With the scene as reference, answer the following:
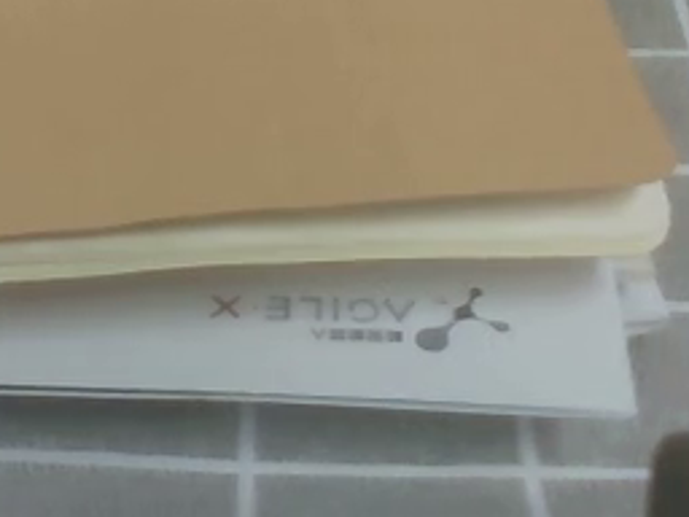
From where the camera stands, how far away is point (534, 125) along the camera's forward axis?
27.0 centimetres

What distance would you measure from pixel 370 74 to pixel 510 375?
0.056 metres

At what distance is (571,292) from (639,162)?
0.091 ft

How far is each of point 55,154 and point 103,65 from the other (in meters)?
0.024

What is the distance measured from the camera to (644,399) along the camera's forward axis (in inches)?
11.57

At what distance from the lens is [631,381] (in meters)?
0.272

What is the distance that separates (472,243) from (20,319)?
76mm

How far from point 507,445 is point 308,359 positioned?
3.9 cm

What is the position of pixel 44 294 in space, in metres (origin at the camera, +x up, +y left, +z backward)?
(-0.006, 0.051, -0.275)

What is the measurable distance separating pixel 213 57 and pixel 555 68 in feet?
0.190

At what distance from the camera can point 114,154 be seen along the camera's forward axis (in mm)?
263

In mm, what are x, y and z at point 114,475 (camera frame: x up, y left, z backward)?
(-37, 39, -278)

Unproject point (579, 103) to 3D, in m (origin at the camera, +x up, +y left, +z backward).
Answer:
(0.026, -0.038, -0.275)

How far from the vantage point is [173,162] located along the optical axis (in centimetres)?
26.2

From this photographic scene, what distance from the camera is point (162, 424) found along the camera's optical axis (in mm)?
286

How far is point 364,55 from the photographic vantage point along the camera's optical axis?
0.926ft

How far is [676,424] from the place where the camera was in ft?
0.951

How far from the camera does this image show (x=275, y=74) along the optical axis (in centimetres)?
27.8
